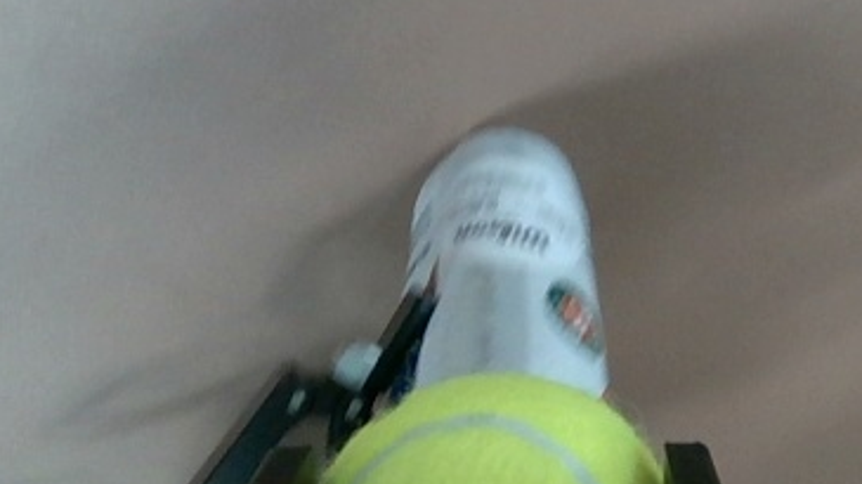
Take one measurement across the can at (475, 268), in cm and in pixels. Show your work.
Real size ≈ 6.6 cm
Endpoints: (408, 275), (591, 257)
Size in pixels = √((591 - 408)² + (275 - 257)²) = 184 px
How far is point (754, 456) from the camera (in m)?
0.51
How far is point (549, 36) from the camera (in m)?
0.39
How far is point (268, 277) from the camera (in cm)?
44.8
